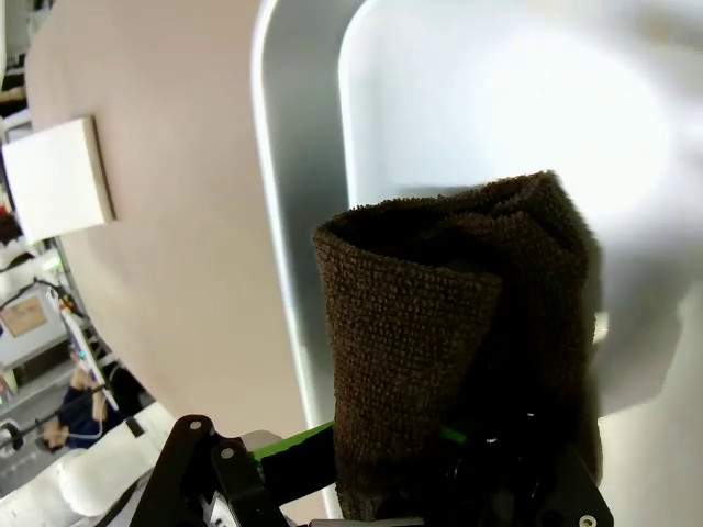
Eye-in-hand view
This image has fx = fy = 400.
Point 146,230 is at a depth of 292 mm.
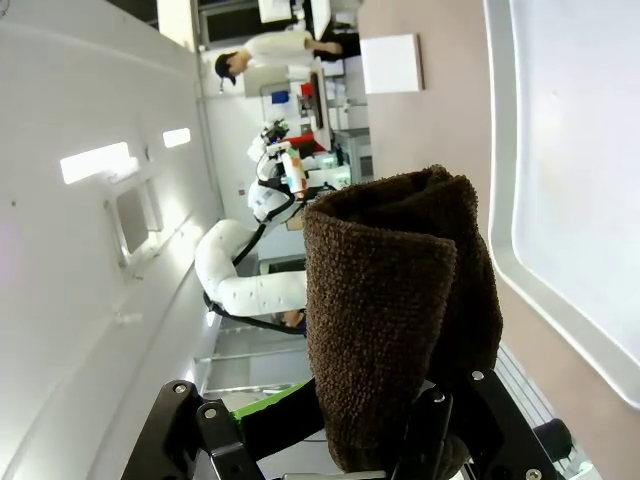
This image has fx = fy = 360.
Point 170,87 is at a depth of 4177 mm.
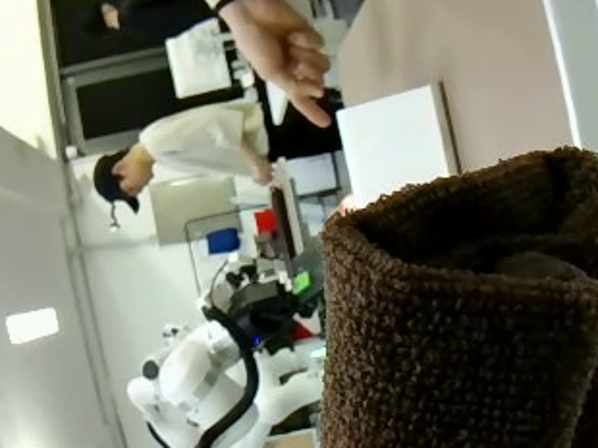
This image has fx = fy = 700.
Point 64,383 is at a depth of 4890 mm.
